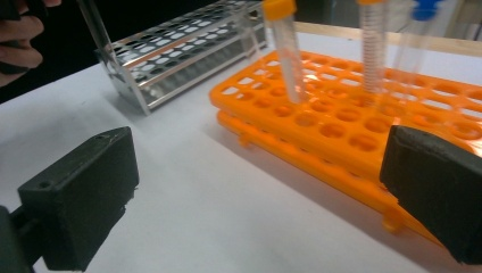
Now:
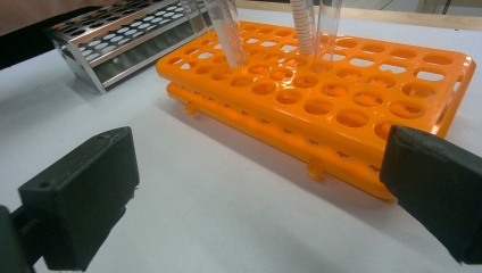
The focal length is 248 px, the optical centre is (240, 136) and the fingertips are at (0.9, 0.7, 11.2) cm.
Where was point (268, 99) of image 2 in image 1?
[331, 139]
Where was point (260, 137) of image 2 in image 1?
[325, 178]
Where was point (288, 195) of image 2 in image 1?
[357, 244]
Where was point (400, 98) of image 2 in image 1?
out of view
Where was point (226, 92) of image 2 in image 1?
[282, 127]
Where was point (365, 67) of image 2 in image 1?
[442, 111]
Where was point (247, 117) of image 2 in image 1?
[307, 155]
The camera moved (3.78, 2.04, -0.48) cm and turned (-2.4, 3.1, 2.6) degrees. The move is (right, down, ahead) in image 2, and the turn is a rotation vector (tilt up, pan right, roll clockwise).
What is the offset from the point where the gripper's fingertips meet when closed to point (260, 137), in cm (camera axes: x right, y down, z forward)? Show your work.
Match in image 1: (325, 178)
Lens distortion: small
Without the rotation = (325, 178) rotated by (2.4, -3.1, -2.6) degrees = (311, 163)
Shift in x = 311 - 260 = 51 px
Pixels from centre = 311 - 240 = 71 px
Depth = (focal length · move right - pixels from centre · move ahead) / shift = (248 · 3.78 - 71 · (-0.48)) / 51 = (937.44 - (-34.08)) / 51 = 971.52 / 51 = 19.0 cm
Right of the camera = (x - centre x) · depth / focal length = (260 - 240) · 19.0 / 248 = 1.5 cm
Down from the camera = (y - centre y) · depth / focal length = (137 - 136) · 19.0 / 248 = 0.1 cm
Offset = (right, down, depth) - fingertips = (1.5, 0.1, 19.0) - (0.9, 0.7, 11.2) = (0.6, -0.6, 7.8) cm
Between the fingers? no
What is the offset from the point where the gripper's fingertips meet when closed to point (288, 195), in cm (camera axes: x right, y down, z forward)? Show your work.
Match in image 1: (357, 244)
Lens distortion: small
Without the rotation = (357, 244) rotated by (2.4, -3.1, -2.6) degrees = (344, 225)
Shift in x = 344 - 288 = 56 px
Pixels from centre = 344 - 240 = 104 px
Depth = (focal length · move right - pixels from centre · move ahead) / shift = (248 · 3.78 - 104 · (-0.48)) / 56 = (937.44 - (-49.92)) / 56 = 987.36 / 56 = 17.6 cm
Right of the camera = (x - centre x) · depth / focal length = (288 - 240) · 17.6 / 248 = 3.4 cm
Down from the camera = (y - centre y) · depth / focal length = (195 - 136) · 17.6 / 248 = 4.2 cm
Offset = (right, down, depth) - fingertips = (3.4, 4.2, 17.6) - (0.9, 0.7, 11.2) = (2.5, 3.5, 6.4) cm
Between the fingers? no
